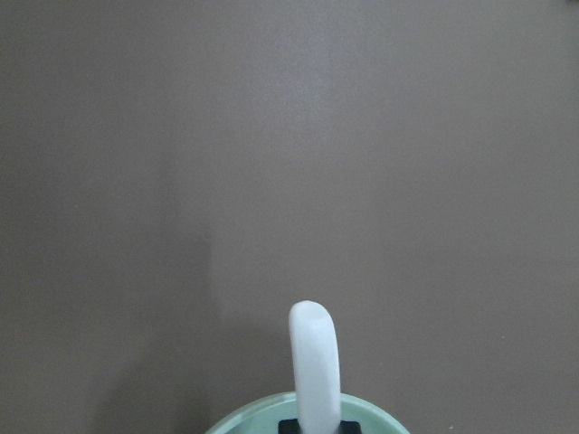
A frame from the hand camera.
what depth is the spot at [15, 126] at
Measure in metres.

0.215 m.

How far from the camera would you say the spot at [527, 220] is? Measure in metres.

0.304 m.

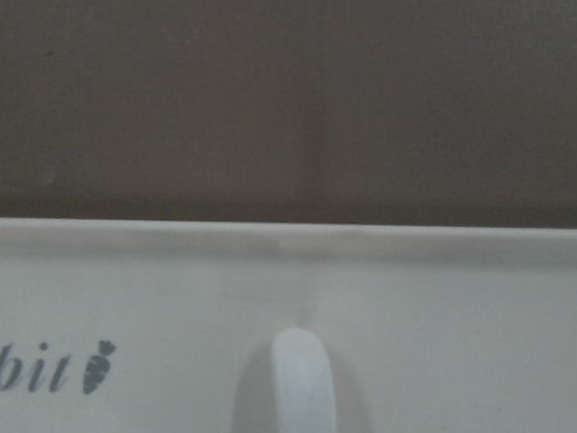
what depth is the spot at [432, 104] at
Measure in metres.

0.181 m.

How far from the camera would you say the spot at [563, 214] is? Measure in metres.

0.180 m.

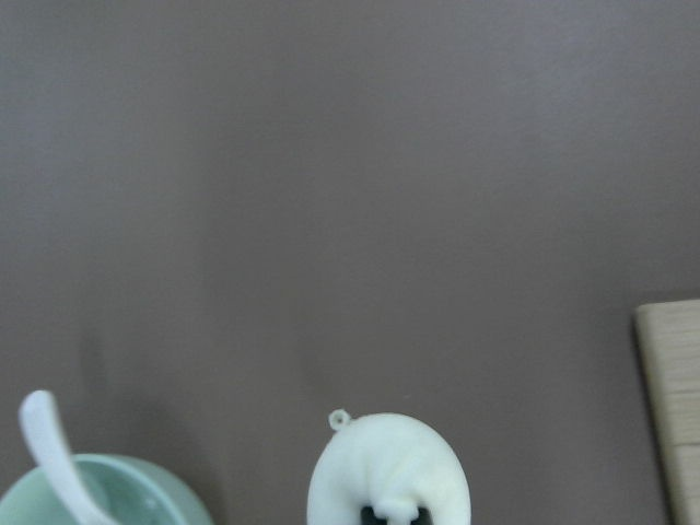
what depth is the spot at [398, 470] at
Measure in metres.

0.147 m.

How far from the camera would you say the spot at [586, 221] is? Measure in metres.

0.266 m.

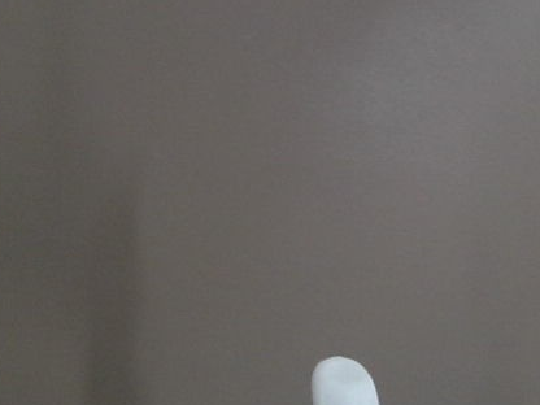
what depth is the spot at [66, 107] at
Measure in metres.

0.275 m.

How far from the camera would you say the spot at [201, 194] is? Measure in metres.

0.282 m.

